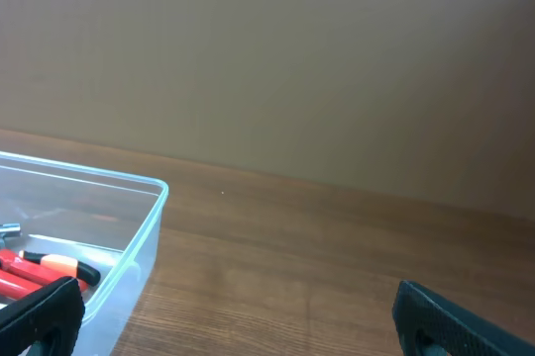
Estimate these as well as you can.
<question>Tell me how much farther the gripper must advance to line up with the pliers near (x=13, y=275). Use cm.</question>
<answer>14.7</answer>
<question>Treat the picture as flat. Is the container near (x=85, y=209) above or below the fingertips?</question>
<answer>Above.</answer>
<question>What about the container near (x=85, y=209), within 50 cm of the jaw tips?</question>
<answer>Yes.</answer>
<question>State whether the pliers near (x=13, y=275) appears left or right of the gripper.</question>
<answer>left</answer>
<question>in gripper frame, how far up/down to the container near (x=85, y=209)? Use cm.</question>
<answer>down 11.3</answer>
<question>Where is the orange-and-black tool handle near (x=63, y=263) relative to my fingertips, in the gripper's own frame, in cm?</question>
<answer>left 17.6, down 14.1, forward 18.2</answer>
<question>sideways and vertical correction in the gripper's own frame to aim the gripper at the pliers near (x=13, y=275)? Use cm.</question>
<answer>left 20.0, down 12.5</answer>
